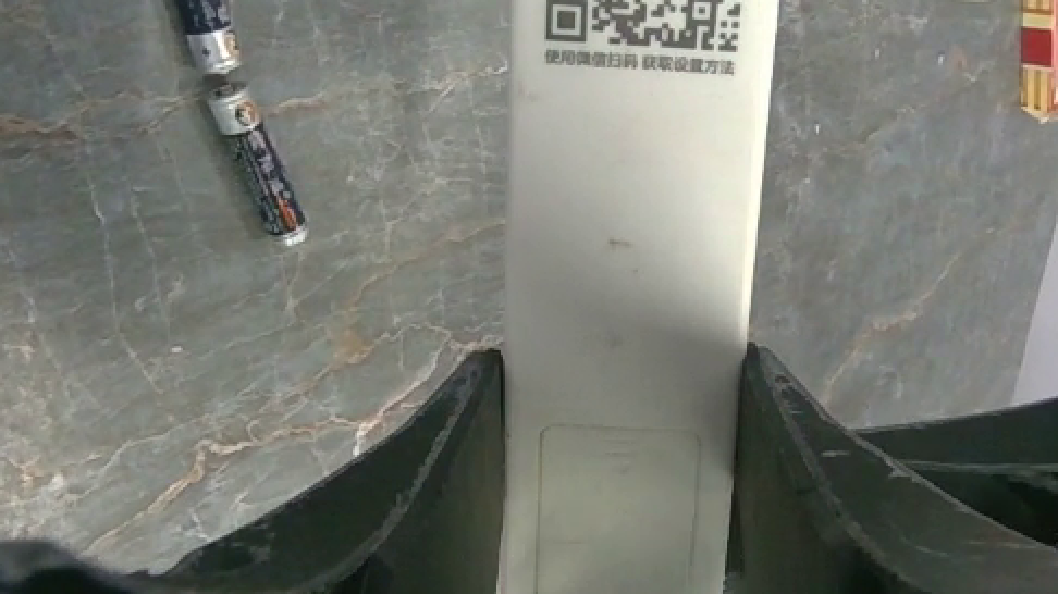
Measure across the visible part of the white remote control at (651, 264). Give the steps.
Real span ~ 3.4 cm
Opposite edges: (508, 260), (752, 267)
Span in the image = sqrt((752 - 508)**2 + (267 - 260)**2) = 244 px
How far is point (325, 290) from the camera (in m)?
0.257
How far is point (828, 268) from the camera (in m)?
0.468
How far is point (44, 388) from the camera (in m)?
0.210
